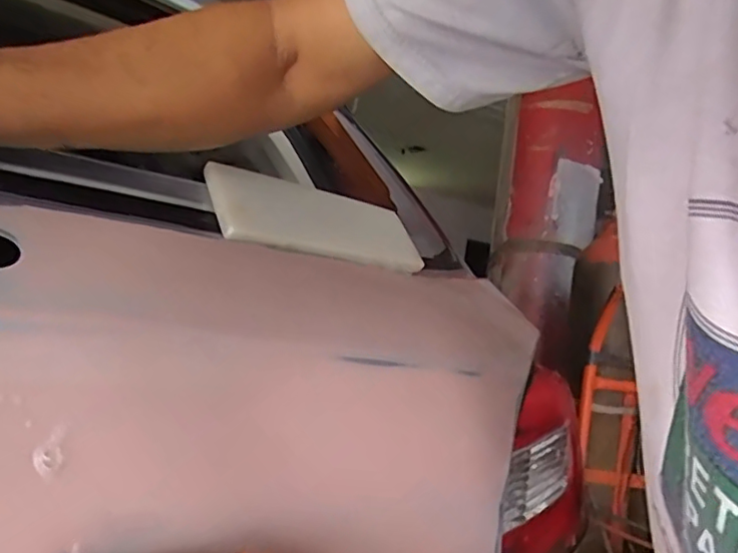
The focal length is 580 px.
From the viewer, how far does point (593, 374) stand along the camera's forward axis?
5.442ft

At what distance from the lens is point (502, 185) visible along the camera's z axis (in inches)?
84.54

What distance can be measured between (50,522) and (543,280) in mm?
1919

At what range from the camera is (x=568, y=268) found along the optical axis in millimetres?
2010

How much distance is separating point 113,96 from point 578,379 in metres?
1.55

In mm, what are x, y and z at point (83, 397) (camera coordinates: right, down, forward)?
(-133, 56, 265)

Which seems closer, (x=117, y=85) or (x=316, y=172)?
(x=117, y=85)

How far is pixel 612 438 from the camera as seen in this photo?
5.381 ft

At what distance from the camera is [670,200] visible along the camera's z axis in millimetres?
237

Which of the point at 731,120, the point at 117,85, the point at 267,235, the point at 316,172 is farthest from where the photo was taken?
the point at 316,172

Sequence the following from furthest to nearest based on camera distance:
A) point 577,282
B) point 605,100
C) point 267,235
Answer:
point 577,282
point 267,235
point 605,100

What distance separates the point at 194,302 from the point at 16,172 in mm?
139

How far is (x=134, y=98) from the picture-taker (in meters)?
0.33

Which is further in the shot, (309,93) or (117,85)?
(309,93)

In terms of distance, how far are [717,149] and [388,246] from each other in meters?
0.33

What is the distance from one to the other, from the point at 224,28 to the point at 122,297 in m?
0.18

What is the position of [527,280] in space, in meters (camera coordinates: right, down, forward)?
(0.539, 0.012, 2.032)

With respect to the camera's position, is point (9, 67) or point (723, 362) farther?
point (9, 67)

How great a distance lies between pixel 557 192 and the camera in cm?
205.8

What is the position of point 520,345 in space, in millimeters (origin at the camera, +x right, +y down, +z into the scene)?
(145, 66, 574)

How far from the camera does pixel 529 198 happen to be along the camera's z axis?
2.08 metres

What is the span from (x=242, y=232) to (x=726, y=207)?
290mm

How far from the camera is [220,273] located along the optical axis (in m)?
0.36
